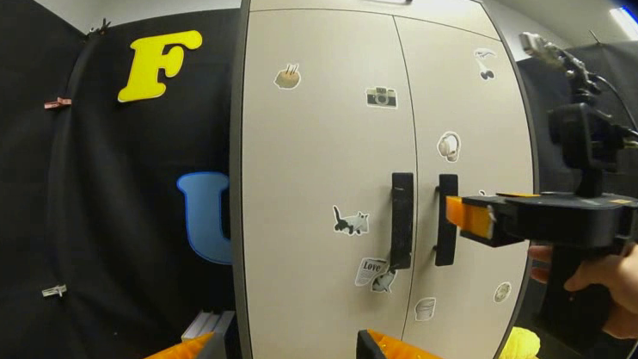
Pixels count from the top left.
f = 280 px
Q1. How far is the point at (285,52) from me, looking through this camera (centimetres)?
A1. Approx. 40.0 centimetres

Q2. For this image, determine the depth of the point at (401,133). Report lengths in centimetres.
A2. Approx. 40.5 centimetres

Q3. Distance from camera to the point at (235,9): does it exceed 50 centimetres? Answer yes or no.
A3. Yes

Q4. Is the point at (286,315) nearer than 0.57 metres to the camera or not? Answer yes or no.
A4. Yes

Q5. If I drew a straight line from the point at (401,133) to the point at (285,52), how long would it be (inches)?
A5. Approx. 9.1 inches

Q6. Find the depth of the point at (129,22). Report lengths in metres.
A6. Approx. 0.739 metres

